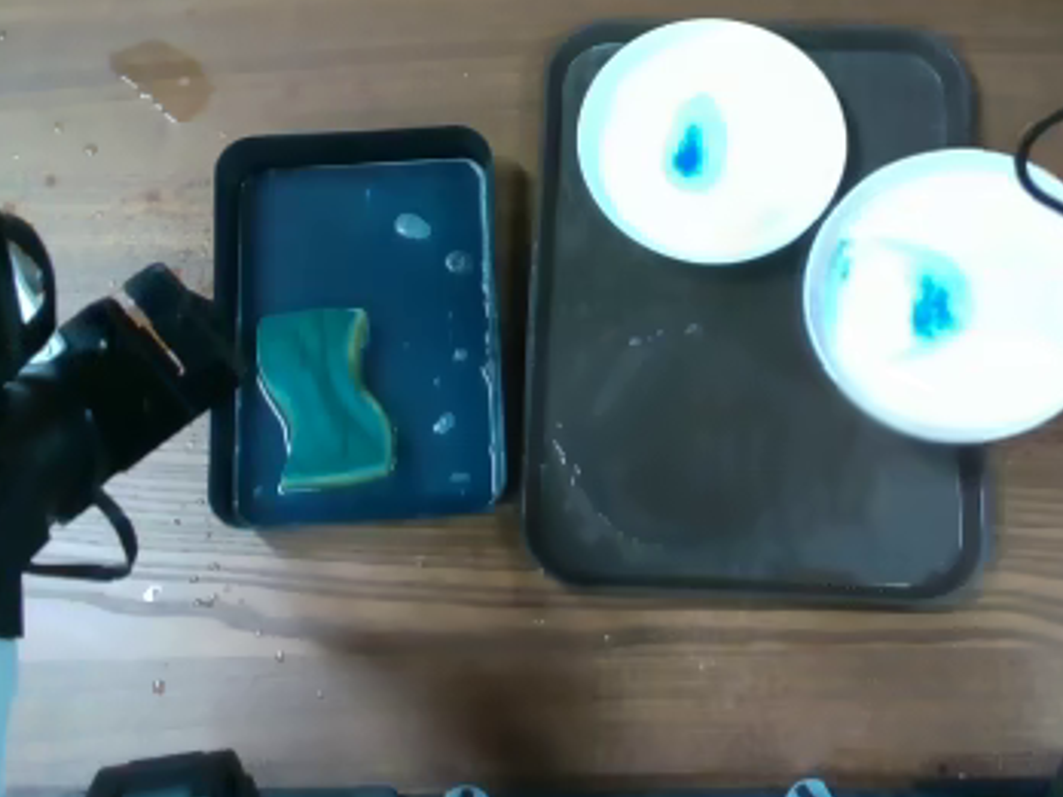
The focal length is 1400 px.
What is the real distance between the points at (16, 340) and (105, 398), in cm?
8.0
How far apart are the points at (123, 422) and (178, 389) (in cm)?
2.7
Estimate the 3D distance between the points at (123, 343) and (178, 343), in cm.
2.7
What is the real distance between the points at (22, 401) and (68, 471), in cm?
3.3
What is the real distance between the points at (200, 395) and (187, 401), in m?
0.019
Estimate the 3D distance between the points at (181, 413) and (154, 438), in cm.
1.7
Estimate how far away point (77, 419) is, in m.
0.565
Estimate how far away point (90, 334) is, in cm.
60.4
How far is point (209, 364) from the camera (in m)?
0.625
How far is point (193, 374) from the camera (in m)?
0.626
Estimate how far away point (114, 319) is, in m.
0.602
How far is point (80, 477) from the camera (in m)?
0.565
